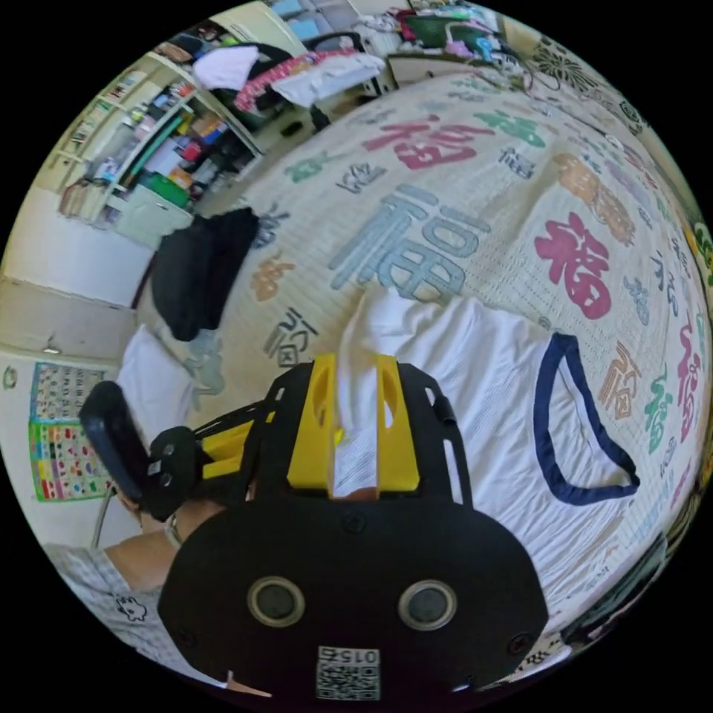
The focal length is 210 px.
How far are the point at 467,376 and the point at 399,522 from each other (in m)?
0.152

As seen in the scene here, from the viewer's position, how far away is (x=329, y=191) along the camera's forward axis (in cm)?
23.4

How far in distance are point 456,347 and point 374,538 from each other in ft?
0.534

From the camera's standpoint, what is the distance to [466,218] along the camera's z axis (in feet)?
0.579

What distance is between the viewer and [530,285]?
0.153 metres

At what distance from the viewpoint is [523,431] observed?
14.6cm

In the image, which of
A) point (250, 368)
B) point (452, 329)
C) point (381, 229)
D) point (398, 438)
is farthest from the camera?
point (250, 368)

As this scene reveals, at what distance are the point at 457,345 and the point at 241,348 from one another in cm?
25.4

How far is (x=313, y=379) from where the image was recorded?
9.7cm

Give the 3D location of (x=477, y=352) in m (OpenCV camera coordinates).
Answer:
(0.104, -0.010, 0.166)

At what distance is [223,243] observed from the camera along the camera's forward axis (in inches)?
9.26

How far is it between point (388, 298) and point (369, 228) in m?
0.095

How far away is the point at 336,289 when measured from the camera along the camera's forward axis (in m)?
0.213

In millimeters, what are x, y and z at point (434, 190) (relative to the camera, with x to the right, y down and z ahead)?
(91, -205, 189)

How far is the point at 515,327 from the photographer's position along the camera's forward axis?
0.157 m

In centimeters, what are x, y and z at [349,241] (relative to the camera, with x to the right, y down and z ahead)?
(-1.0, -13.8, 21.5)

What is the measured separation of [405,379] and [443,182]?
0.258m

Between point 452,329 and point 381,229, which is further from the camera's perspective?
point 381,229

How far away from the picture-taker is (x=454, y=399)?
172 mm

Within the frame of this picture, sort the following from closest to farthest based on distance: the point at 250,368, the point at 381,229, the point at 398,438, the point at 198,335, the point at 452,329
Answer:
1. the point at 398,438
2. the point at 452,329
3. the point at 381,229
4. the point at 250,368
5. the point at 198,335

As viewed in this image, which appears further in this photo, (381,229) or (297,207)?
(297,207)
